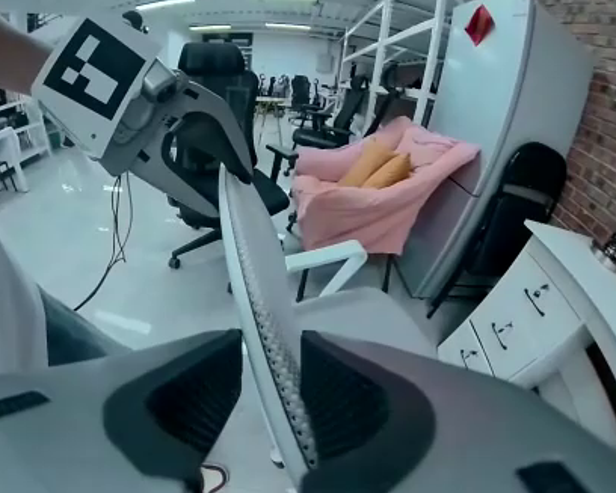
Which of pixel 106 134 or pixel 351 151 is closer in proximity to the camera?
pixel 106 134

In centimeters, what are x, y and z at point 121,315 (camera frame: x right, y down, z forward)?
(-89.2, 36.8, 88.4)

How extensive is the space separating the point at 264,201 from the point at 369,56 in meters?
2.527

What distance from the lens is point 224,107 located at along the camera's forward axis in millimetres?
174

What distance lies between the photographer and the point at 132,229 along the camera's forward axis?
1.317 m

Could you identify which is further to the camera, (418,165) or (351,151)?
(351,151)

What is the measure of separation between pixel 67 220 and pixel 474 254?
8.826ft

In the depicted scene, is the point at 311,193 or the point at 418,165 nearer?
the point at 418,165

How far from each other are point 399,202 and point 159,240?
1.410 m

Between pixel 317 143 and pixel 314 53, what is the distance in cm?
429.0

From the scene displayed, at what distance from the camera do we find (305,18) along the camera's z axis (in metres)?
3.505

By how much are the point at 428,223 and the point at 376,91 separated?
1.428m

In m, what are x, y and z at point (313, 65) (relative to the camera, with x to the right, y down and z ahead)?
(0.225, -3.884, 4.055)

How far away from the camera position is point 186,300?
1.041 m

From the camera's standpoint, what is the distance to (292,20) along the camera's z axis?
350.9cm

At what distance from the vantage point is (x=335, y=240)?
1039 millimetres

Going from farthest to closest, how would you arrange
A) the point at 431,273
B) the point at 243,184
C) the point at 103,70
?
the point at 431,273
the point at 243,184
the point at 103,70

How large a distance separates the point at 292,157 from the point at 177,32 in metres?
5.429

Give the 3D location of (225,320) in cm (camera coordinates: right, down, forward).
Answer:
(-37.9, 35.7, 101.5)

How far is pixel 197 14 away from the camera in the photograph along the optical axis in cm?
307.3

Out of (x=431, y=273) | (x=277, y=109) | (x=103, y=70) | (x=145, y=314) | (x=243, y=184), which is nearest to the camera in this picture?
(x=103, y=70)

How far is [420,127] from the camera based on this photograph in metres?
1.119

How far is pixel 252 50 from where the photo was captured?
12.473 ft
